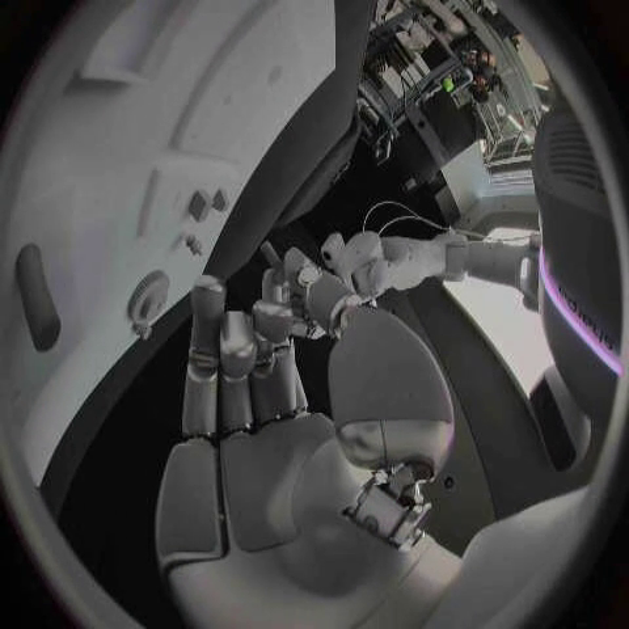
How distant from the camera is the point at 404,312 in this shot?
101.48 inches

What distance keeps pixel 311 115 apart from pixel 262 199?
0.176 m

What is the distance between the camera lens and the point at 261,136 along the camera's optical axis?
168mm

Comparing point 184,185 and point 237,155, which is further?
point 237,155

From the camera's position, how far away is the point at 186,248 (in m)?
0.194

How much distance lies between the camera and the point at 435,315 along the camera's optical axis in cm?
210.6

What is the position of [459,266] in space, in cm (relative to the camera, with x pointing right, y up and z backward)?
(39.5, 10.0, -36.4)

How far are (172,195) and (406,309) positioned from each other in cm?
293.9

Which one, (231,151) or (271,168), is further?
(271,168)

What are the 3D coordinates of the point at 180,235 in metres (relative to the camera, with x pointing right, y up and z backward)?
(-0.147, 0.071, -0.160)

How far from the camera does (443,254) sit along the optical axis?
1.230 ft

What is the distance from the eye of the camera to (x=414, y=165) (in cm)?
82.8

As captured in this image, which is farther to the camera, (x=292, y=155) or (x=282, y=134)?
(x=292, y=155)

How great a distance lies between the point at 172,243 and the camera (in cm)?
15.5

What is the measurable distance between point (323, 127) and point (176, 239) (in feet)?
1.143

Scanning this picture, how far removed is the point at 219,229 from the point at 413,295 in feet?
9.544

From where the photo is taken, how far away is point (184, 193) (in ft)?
0.393
